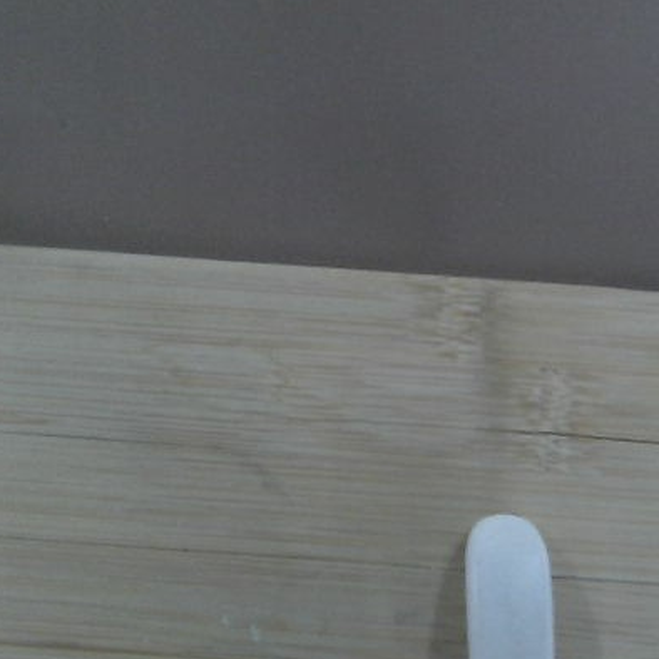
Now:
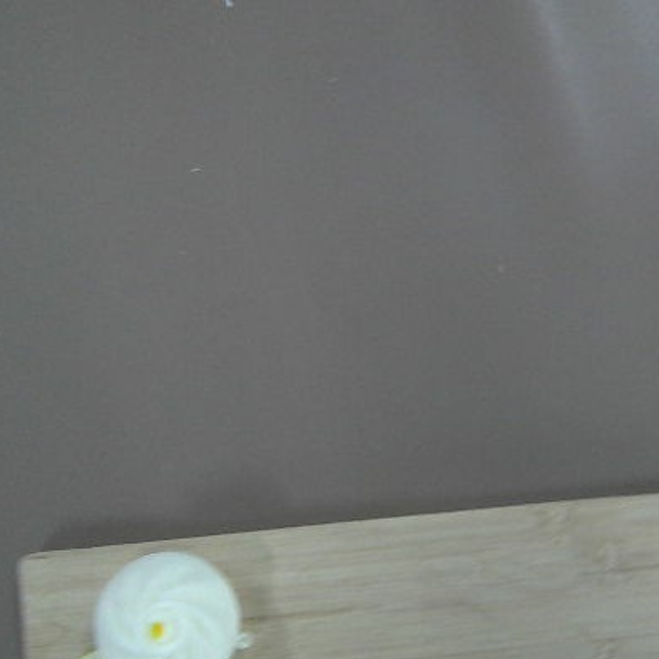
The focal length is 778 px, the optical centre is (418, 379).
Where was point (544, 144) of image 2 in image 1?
out of view
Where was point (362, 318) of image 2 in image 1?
out of view
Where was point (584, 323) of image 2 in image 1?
out of view
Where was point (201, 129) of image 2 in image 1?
out of view
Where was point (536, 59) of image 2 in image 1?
out of view
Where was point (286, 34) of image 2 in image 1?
out of view
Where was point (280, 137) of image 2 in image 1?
out of view
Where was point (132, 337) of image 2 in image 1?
out of view
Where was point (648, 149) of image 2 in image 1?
out of view
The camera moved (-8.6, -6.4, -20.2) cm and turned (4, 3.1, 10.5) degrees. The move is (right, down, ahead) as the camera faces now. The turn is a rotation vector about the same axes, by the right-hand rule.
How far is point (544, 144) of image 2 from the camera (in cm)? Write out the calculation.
In image 1: out of view, so can't triangulate
Depth by eye ≈ 41.6 cm
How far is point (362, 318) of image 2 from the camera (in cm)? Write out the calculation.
In image 1: out of view, so can't triangulate
Depth by eye ≈ 39.7 cm
